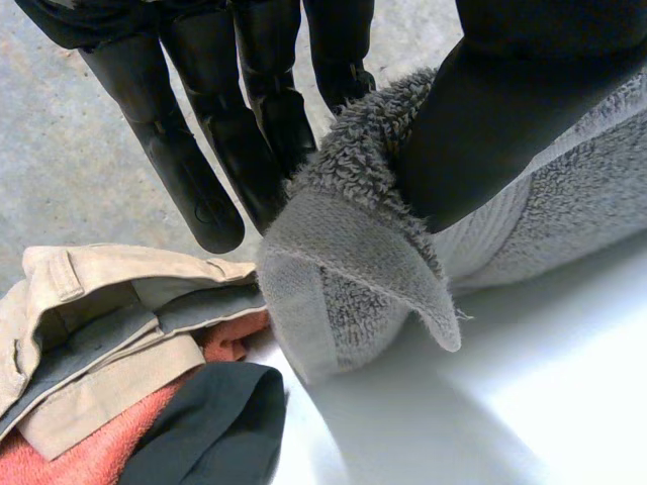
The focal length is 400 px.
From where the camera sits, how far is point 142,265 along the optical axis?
11.55 inches

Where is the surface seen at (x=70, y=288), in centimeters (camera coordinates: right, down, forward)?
(-16.7, 2.8, 25.8)

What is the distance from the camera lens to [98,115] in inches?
21.32

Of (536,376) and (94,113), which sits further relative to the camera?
(94,113)

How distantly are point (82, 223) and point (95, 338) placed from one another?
13.14 inches

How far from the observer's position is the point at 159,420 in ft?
0.858

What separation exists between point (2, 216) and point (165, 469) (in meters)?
0.490

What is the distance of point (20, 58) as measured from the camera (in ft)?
1.667

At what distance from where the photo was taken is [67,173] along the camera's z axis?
0.542 meters

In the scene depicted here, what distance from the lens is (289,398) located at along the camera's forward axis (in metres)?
0.287

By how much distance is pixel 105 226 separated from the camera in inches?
22.25

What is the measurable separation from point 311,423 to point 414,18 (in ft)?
2.112

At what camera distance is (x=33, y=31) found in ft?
1.669

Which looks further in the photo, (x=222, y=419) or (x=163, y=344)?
(x=163, y=344)

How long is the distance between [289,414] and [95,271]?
167 mm

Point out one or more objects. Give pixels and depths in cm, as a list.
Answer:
- black cloth [217,425]: 24.0 cm

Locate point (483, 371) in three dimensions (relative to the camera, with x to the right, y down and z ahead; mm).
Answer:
(86, 68, 212)

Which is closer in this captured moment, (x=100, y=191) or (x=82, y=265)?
(x=82, y=265)
